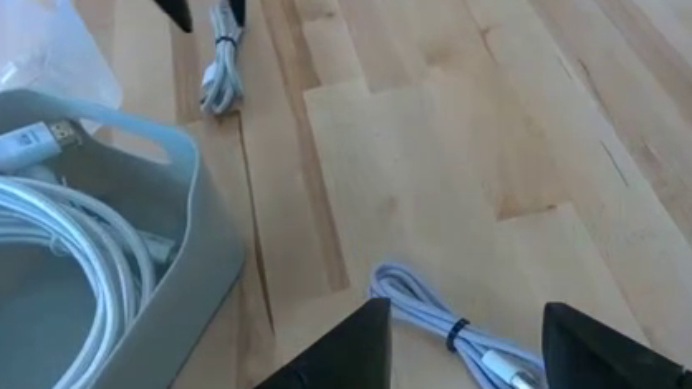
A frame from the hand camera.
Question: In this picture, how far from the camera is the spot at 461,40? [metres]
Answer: approx. 0.381 m

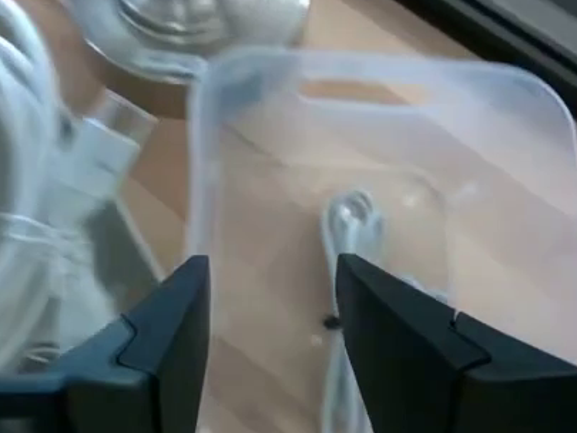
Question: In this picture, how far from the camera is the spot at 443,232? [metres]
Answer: approx. 0.246 m

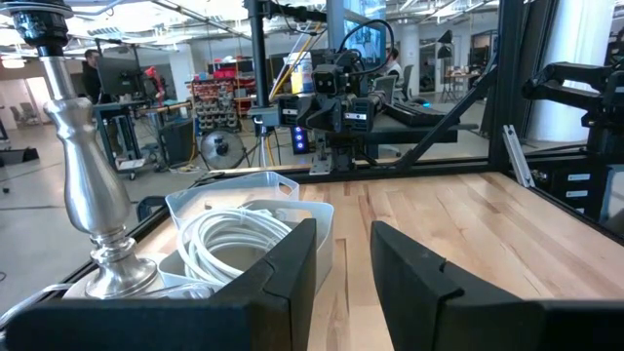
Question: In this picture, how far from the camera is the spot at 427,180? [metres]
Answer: approx. 0.514 m

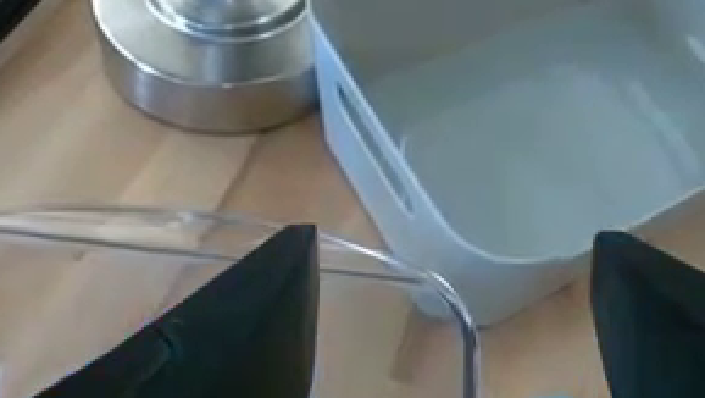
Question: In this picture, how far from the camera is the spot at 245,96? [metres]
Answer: approx. 0.337 m

